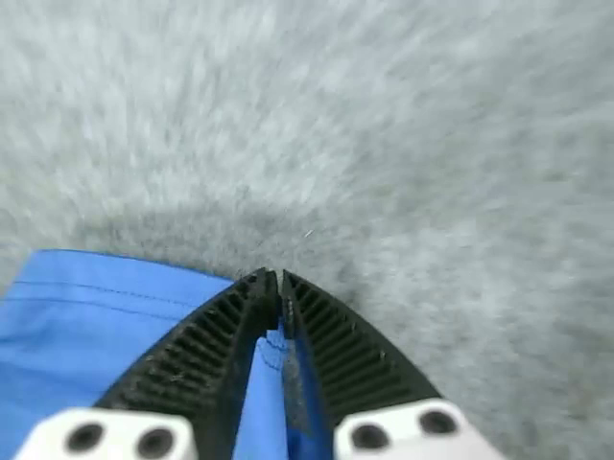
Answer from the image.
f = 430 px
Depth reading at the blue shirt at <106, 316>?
15.4cm.

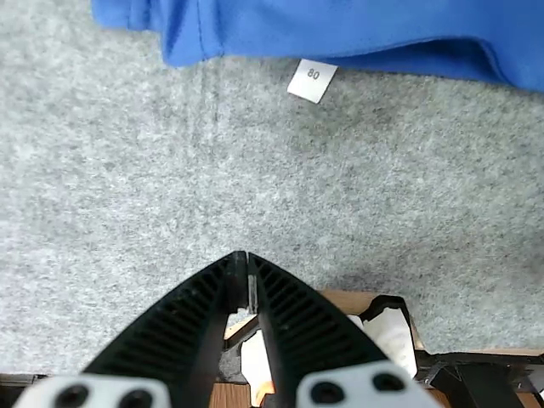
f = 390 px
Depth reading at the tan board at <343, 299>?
22.7cm.

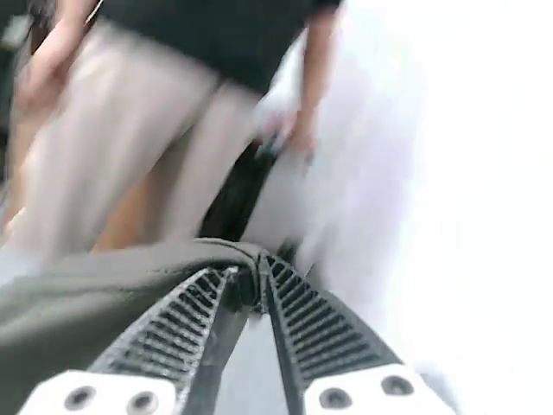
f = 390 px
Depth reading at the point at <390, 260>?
89.8cm.

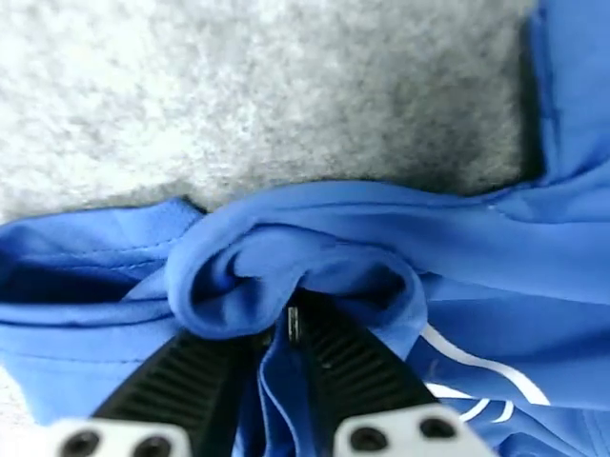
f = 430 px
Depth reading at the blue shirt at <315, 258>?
11.2cm.

